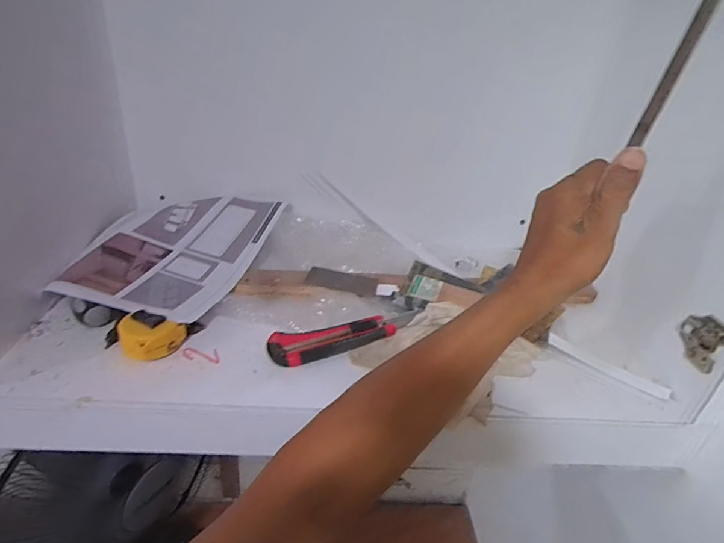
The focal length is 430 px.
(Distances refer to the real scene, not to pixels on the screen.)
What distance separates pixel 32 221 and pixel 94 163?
0.109 meters

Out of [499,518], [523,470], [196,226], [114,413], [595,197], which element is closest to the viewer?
[595,197]

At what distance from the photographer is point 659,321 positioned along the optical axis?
0.495m

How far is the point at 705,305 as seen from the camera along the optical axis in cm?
44.5

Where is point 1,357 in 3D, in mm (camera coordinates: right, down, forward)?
(-372, 89, 441)

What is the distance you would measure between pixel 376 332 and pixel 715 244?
0.358 metres

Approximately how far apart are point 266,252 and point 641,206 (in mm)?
479

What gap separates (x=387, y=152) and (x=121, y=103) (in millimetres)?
397

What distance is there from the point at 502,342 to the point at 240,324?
297mm

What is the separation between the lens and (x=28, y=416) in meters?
0.385

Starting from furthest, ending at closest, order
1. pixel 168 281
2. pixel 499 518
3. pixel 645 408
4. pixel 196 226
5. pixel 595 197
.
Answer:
pixel 499 518 → pixel 196 226 → pixel 168 281 → pixel 645 408 → pixel 595 197

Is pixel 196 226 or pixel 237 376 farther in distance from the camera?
pixel 196 226

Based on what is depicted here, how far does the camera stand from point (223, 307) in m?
0.514

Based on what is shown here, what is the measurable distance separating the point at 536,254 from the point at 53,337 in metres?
0.503

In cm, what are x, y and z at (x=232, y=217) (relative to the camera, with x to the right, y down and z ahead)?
(-19.7, -8.2, 65.1)

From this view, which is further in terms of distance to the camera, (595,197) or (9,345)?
(9,345)

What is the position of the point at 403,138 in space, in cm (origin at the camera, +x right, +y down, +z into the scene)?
(6.9, -22.4, 71.6)

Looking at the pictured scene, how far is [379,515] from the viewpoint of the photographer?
42.56 inches

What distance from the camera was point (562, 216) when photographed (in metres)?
0.337

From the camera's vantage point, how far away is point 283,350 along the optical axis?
45.6cm

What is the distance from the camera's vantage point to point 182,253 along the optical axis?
1.876ft

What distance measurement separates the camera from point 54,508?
0.634 metres

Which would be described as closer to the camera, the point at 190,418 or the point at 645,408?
the point at 190,418
